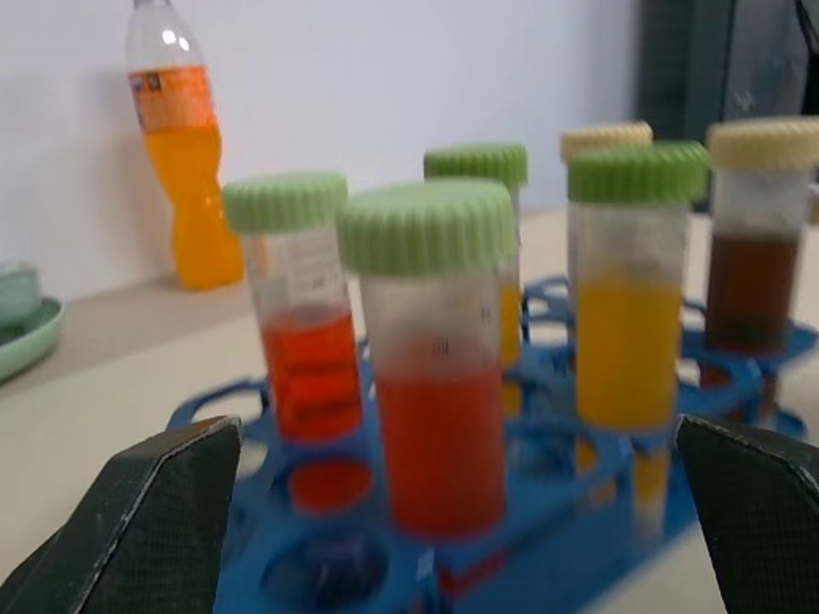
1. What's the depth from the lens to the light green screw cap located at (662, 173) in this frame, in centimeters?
14.8 cm
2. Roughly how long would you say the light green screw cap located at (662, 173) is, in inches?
1.3 in
